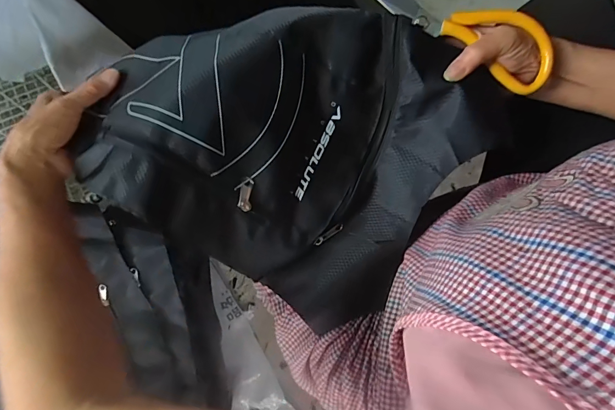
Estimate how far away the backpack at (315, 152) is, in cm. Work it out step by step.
Edge pixels: (116, 62), (408, 245)
True size ≈ 32.7 cm
Apparent size = √((408 − 116)² + (245 − 62)²) = 345 px
Focal length ≈ 380 px
Distance = focal length × true size ÷ apparent size = 380 × 32.7 ÷ 345 = 36.0 cm
